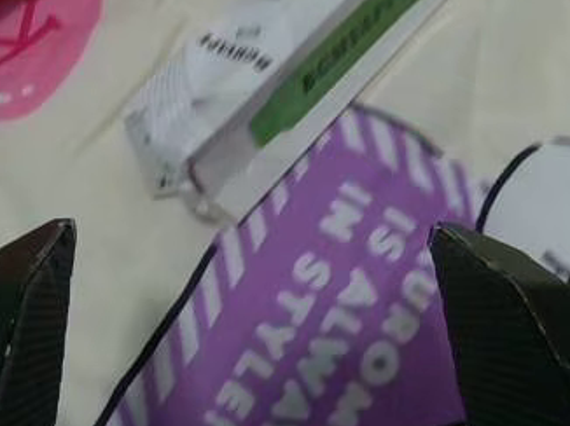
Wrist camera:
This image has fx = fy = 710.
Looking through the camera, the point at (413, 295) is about 190 mm away.
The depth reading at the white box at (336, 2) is 188 mm.
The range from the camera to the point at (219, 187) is 187 mm.
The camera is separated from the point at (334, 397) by 184 mm.
